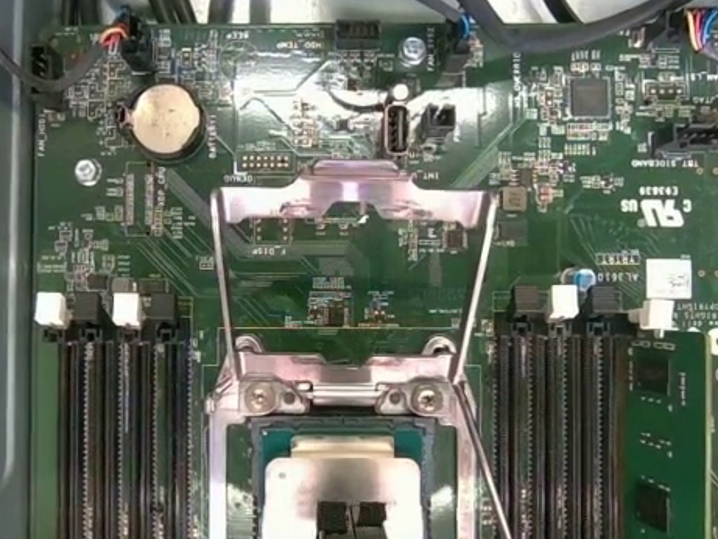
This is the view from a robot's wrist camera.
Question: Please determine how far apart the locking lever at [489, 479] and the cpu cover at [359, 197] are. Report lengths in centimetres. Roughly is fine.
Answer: 9 cm

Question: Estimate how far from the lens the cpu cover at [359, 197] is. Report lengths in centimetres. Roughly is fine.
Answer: 17 cm

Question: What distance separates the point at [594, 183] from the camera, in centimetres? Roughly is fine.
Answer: 18 cm

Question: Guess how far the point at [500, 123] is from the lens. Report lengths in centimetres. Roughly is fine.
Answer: 18 cm

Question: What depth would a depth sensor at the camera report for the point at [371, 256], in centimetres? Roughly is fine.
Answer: 18 cm

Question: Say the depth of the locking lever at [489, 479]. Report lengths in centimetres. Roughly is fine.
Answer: 18 cm

